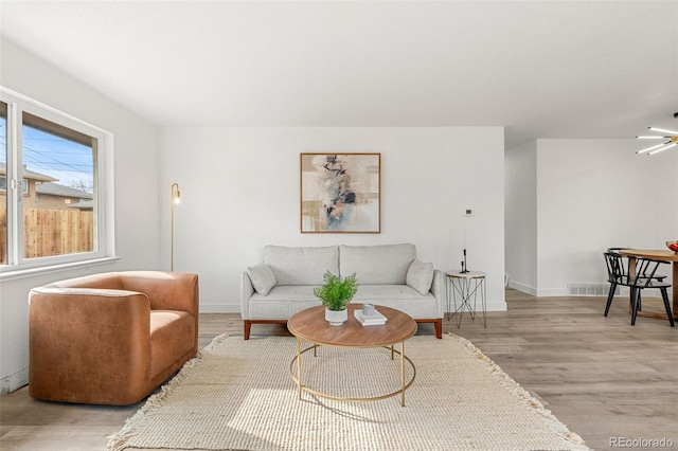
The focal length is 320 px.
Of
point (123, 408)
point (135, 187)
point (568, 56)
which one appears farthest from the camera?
point (135, 187)

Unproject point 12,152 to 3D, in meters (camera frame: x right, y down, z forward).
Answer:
(-2.41, -0.53, 2.36)

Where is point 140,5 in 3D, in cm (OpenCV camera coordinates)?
(-113, -125, 182)

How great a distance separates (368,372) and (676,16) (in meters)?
3.04

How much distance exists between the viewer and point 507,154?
583 centimetres

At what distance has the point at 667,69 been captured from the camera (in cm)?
263

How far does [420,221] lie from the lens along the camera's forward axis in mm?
4250

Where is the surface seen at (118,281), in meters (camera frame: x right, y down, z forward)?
(-1.86, 0.47, 2.70)

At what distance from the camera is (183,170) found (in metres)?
4.21

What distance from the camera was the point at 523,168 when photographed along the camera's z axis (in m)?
5.40

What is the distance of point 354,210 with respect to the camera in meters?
4.20

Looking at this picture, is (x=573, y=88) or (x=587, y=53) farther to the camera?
(x=573, y=88)

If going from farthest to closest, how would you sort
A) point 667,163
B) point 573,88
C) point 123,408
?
point 667,163 → point 573,88 → point 123,408

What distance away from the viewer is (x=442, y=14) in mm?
1898

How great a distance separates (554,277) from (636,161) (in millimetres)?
2221

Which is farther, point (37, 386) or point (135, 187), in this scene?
point (135, 187)

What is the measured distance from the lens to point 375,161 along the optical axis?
4.20 meters

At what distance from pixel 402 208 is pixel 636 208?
12.8 feet

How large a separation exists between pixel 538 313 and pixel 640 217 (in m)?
2.68

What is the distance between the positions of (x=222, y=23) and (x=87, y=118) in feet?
6.26

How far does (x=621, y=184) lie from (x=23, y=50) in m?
7.27

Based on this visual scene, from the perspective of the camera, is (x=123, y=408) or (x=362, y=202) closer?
(x=123, y=408)

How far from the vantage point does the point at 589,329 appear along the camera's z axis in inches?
136
